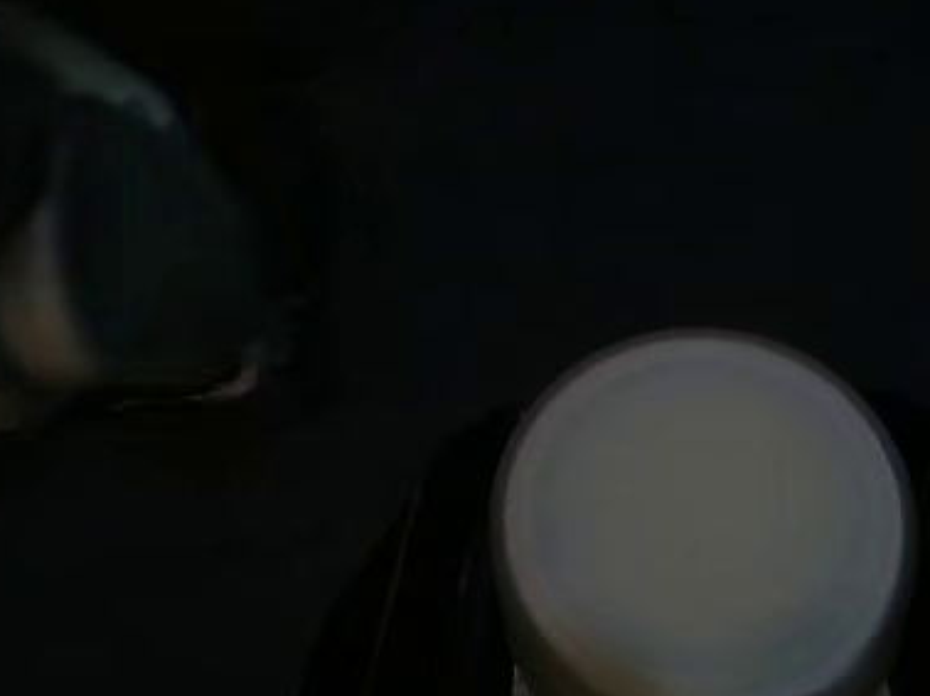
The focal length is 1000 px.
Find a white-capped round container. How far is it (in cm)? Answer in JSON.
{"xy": [702, 507], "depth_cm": 7.6}
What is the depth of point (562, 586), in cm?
7.2
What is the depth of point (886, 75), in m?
0.603
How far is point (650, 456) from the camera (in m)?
0.078
